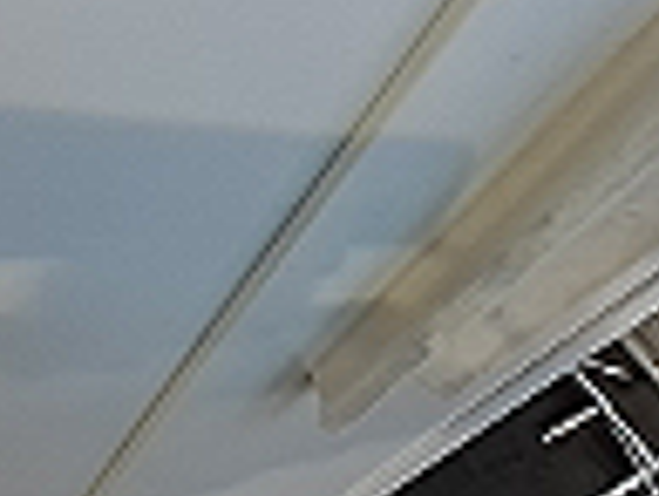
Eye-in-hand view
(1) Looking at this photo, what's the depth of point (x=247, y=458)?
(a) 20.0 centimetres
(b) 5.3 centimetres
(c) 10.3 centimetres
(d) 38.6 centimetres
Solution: d
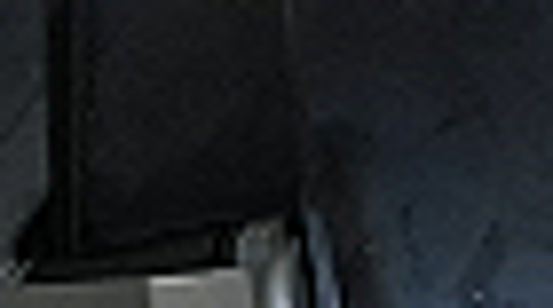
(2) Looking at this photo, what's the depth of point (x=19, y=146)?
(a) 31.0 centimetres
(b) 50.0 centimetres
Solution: b
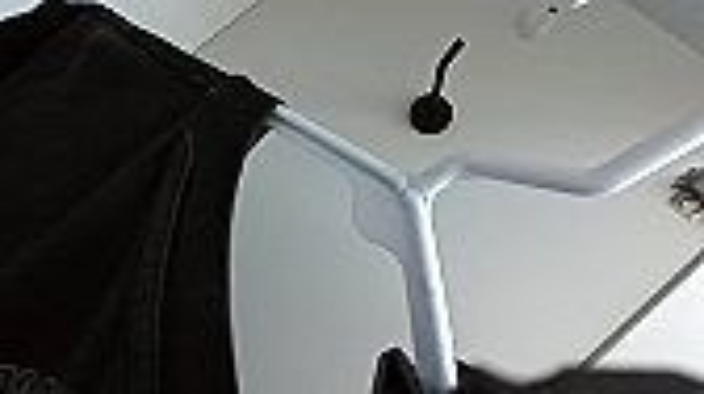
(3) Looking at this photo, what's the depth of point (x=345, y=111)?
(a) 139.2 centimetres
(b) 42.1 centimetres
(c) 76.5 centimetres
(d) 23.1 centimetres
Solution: b
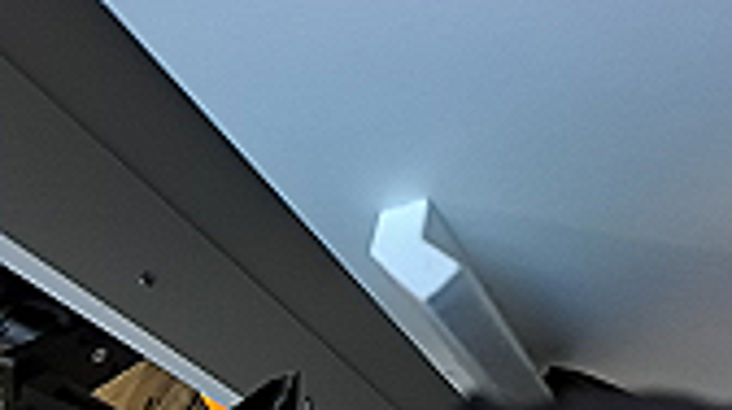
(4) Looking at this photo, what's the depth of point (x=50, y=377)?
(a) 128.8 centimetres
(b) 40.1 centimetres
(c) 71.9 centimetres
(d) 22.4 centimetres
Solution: d
